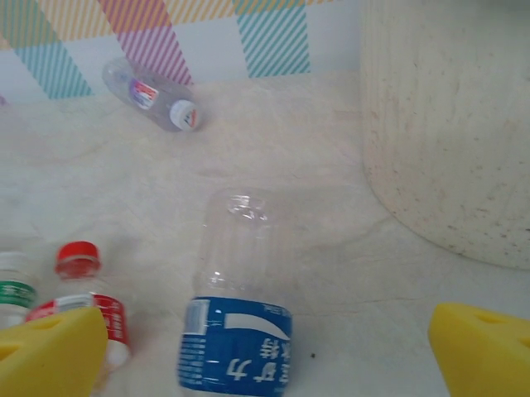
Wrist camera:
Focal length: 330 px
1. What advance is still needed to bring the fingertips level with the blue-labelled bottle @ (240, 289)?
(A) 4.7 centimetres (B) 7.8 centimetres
B
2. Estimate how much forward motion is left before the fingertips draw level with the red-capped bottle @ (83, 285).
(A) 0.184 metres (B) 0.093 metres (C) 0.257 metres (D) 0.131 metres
D
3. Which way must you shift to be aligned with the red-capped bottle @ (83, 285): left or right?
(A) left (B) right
A
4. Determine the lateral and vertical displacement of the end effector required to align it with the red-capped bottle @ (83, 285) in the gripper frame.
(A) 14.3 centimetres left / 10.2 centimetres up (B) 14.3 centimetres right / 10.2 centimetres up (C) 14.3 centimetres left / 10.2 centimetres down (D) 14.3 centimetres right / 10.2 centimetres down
C
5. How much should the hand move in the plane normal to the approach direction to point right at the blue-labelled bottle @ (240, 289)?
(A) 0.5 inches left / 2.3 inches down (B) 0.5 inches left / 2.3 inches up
A
